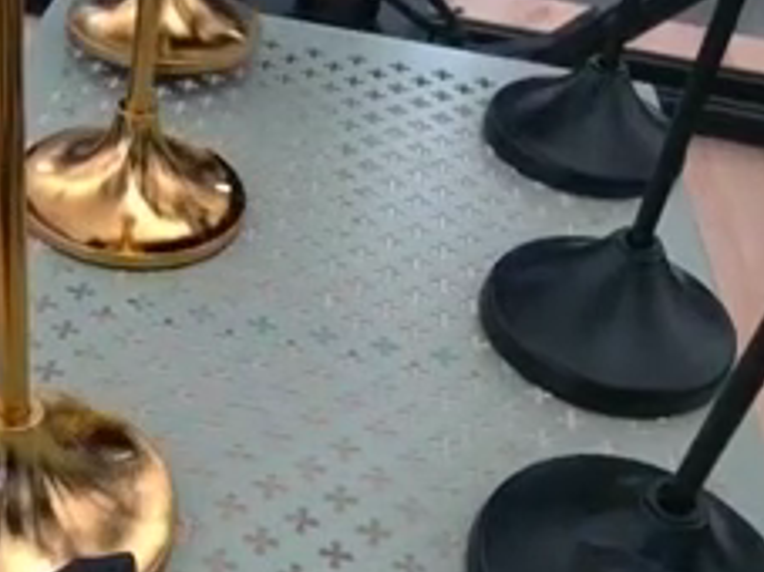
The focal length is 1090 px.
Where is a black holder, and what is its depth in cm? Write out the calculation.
Pixel: (607, 324)
Edge pixels: (569, 401), (650, 238)
Size in the image = sqrt((650 - 569)^2 + (401 - 238)^2) = 182 px
Actual size: about 5.0 cm
Depth = focal length * actual size / size in the image = 1090 * 5.0 / 182 = 29.9 cm
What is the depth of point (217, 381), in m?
0.272
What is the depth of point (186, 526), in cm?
23.8
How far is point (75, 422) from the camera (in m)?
0.239
